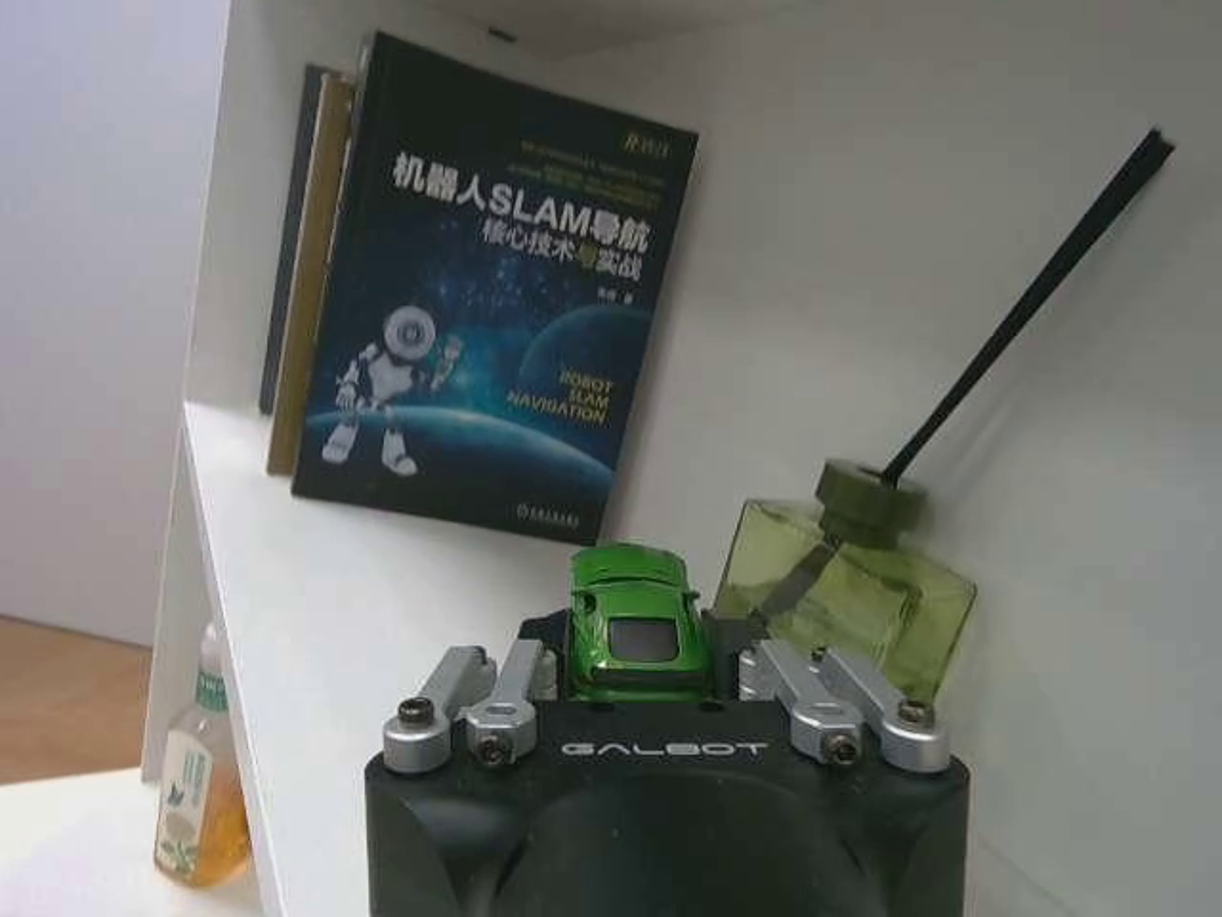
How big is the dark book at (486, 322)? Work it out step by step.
True size ≈ 24.7 cm
Endpoints: (447, 518), (533, 89)
Size in pixels = √((533 − 447)² + (518 − 89)²) = 438 px
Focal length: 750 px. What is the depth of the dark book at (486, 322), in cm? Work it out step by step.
Distance = focal length × true size / size in pixels = 750 × 24.7 / 438 = 42.3 cm
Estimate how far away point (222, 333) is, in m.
0.553
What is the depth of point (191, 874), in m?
0.545
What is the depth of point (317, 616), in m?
0.319
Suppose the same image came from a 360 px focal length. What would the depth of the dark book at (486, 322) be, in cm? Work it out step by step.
Distance = focal length × true size / size in pixels = 360 × 24.7 / 438 = 20.3 cm
